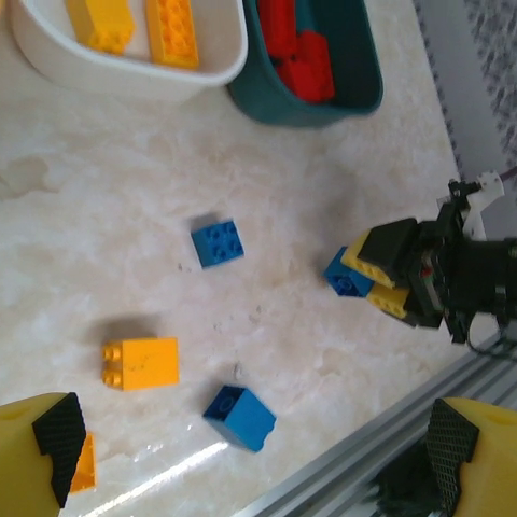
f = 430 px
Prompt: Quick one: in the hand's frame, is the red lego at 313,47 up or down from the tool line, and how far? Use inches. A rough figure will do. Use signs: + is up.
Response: 3

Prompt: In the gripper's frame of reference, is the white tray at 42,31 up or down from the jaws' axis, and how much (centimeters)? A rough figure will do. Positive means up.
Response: 9

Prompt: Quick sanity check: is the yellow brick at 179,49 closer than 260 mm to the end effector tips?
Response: no

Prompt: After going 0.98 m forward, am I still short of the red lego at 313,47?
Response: no

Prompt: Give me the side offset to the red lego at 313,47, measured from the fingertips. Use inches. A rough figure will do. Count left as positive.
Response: -2

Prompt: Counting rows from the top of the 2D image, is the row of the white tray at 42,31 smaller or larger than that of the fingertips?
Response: smaller

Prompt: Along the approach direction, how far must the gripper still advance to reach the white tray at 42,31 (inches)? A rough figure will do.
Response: 8

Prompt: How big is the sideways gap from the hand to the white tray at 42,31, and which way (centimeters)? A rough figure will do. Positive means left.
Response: 12

